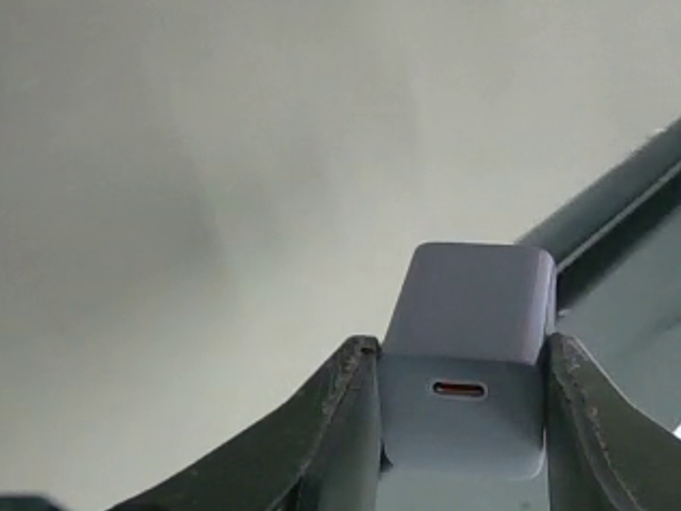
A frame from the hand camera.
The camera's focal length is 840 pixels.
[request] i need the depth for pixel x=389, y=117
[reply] about 21.8 cm
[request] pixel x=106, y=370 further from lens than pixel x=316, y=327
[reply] no
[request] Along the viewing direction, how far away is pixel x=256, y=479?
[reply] about 8.7 cm
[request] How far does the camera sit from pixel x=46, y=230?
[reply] about 16.6 cm
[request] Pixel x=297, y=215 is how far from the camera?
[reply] about 20.6 cm
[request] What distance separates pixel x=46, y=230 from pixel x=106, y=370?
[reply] about 3.4 cm
